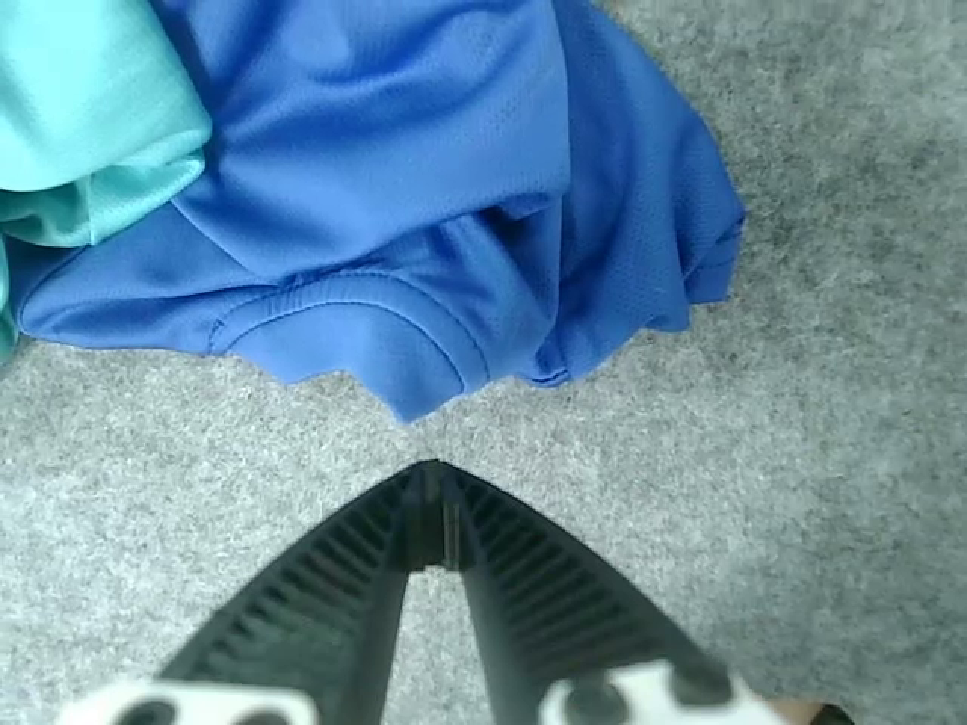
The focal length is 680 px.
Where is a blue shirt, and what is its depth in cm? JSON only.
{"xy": [440, 198], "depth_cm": 14.7}
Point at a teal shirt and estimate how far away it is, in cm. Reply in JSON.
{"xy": [76, 123], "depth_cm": 14.1}
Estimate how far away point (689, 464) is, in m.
0.20
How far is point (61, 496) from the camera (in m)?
0.22
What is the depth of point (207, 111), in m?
0.16
